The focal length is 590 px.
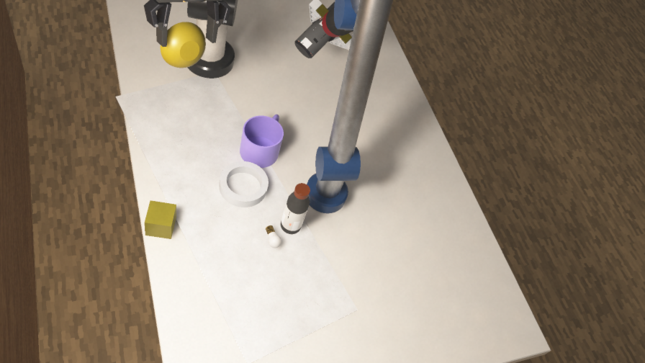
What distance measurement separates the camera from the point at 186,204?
4.077ft

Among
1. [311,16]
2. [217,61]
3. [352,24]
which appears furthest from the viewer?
[217,61]

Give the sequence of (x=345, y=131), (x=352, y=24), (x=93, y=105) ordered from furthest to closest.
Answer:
(x=93, y=105), (x=345, y=131), (x=352, y=24)

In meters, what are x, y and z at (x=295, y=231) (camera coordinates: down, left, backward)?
(0.105, 0.057, -1.249)

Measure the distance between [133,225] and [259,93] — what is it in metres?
0.843

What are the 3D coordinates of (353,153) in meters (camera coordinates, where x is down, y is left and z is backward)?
(-0.057, -0.063, -1.197)

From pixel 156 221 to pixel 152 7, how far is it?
1.387ft

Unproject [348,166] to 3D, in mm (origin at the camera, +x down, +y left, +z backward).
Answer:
(-30, -53, -1198)

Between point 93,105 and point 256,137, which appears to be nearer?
point 256,137

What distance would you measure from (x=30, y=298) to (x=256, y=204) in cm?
88.6

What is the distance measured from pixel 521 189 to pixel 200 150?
5.311 ft

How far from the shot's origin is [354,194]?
4.426 feet

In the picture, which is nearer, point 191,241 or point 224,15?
point 224,15

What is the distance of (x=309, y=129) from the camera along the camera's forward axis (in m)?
1.430

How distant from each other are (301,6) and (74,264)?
1089 mm

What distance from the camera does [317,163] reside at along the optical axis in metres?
1.238

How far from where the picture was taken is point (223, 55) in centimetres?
145.4

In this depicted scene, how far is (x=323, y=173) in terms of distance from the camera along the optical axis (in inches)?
46.91

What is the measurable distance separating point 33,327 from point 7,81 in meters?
0.756

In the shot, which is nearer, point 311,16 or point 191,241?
point 191,241

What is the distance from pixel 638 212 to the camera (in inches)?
101.17

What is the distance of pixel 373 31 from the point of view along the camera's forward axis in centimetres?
100.4

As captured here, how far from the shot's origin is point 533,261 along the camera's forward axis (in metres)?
2.303
